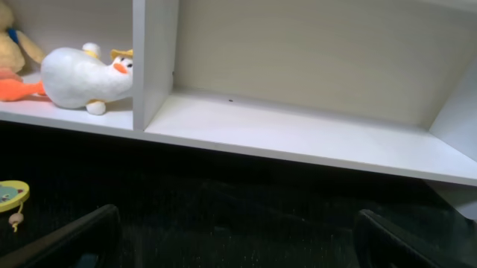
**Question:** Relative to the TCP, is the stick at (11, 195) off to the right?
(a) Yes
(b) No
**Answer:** b

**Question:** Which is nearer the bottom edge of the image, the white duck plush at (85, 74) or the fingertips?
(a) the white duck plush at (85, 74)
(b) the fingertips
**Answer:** b

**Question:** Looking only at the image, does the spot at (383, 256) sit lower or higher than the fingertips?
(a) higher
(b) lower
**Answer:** b

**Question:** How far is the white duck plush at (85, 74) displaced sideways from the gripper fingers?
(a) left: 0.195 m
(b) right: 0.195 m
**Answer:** a

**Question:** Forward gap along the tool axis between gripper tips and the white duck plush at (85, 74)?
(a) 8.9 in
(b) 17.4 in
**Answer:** a

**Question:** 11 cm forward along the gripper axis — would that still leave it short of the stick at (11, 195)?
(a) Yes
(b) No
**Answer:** a

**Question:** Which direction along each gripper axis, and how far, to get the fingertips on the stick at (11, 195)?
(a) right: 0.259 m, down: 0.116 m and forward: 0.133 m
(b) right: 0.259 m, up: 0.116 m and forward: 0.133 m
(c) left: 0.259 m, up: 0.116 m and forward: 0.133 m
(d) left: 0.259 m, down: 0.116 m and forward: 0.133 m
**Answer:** d

